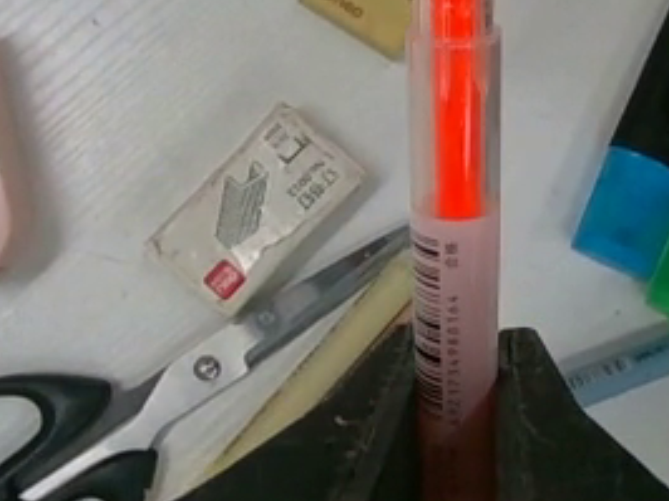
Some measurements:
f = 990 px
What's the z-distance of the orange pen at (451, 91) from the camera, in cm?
9.6 centimeters
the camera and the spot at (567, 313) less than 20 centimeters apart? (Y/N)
N
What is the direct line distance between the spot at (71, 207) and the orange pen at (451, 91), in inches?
8.1 inches
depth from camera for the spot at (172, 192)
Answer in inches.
11.2 inches
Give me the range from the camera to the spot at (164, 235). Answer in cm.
27.0 centimeters
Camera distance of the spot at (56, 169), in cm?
28.4 centimeters
